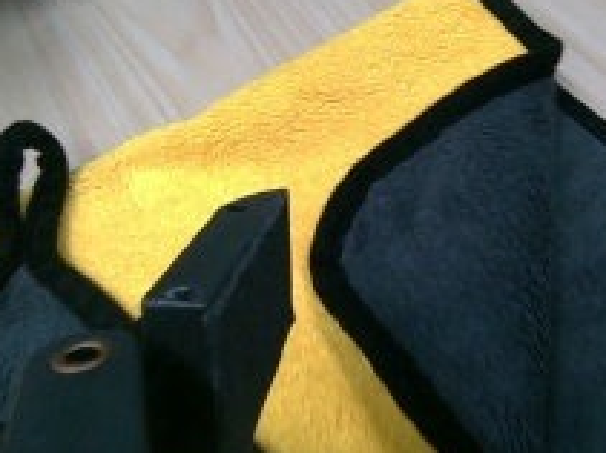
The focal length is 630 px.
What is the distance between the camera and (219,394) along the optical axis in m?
0.07

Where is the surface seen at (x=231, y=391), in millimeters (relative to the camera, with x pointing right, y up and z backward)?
(-8, -19, -77)

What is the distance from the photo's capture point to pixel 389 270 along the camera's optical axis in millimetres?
176

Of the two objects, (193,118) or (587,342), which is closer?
(587,342)

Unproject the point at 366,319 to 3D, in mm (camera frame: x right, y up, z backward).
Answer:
(17, -25, -169)

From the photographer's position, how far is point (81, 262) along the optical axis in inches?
7.88

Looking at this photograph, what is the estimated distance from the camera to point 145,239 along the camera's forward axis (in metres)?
0.20

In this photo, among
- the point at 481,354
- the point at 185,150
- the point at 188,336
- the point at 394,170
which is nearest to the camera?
the point at 188,336

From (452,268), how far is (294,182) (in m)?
0.06

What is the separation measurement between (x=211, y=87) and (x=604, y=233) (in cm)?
15.4

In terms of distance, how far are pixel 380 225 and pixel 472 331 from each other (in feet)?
0.14

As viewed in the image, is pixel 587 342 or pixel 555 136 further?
pixel 555 136

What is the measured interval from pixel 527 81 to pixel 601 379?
92mm

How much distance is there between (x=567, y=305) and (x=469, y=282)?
30 millimetres

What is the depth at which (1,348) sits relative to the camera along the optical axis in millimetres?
184

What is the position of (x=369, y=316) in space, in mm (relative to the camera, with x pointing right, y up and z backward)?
(18, -24, -169)

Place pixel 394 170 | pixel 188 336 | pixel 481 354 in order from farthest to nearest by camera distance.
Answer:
1. pixel 394 170
2. pixel 481 354
3. pixel 188 336

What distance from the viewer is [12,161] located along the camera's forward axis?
20.3 cm

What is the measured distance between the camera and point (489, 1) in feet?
0.72

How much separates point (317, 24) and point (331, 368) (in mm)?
152

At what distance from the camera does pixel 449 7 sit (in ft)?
0.73

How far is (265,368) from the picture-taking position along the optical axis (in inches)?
3.53

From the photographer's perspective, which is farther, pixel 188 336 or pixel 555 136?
pixel 555 136
